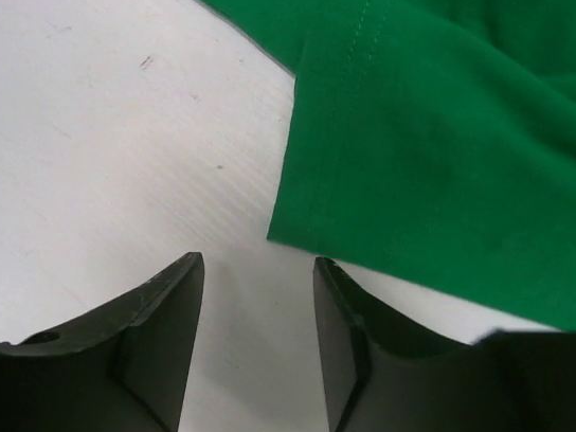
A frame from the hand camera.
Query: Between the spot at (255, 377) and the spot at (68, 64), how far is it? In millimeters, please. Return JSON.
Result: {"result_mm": 159}
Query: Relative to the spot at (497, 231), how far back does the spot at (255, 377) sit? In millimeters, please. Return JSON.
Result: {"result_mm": 27}
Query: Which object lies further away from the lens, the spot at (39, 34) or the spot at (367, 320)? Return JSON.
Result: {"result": "spot at (39, 34)"}
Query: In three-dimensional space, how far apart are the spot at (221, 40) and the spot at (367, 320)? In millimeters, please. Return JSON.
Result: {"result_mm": 126}
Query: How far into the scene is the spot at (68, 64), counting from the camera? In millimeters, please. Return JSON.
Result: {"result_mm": 175}
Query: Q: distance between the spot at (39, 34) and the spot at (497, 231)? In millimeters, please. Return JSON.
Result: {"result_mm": 205}
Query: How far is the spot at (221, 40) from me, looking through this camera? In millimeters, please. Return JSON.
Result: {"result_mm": 164}
